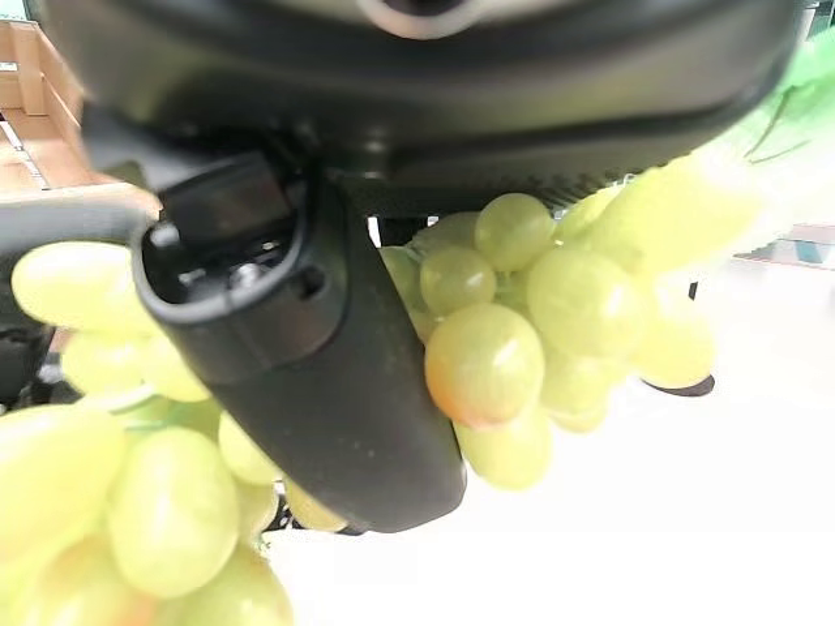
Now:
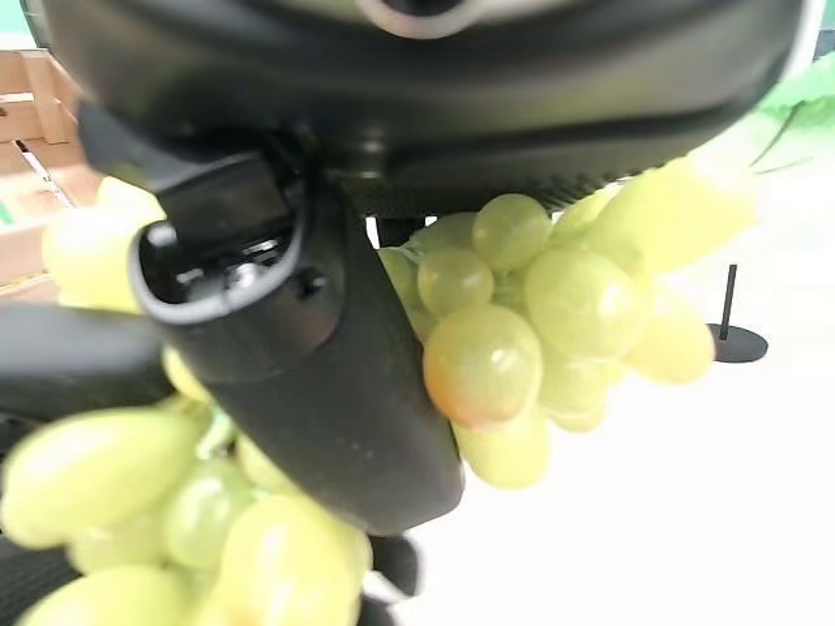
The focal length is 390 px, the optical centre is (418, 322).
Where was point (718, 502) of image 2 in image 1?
[650, 529]
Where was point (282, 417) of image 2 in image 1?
on the gripper
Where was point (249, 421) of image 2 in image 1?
on the gripper
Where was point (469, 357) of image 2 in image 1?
moved
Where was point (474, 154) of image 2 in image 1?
on the gripper
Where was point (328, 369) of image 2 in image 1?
on the gripper
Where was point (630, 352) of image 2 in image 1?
on the gripper
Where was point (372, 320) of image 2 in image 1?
on the gripper
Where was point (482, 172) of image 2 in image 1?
on the gripper
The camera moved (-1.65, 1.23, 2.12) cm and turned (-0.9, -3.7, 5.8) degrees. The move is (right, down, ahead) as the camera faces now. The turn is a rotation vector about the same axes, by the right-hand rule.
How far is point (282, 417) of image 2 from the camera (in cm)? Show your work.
In image 1: it moves with the camera, so can't triangulate
Depth by eye ≈ 7.0 cm
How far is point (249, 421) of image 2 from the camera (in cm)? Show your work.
In image 1: it moves with the camera, so can't triangulate
Depth by eye ≈ 6.9 cm
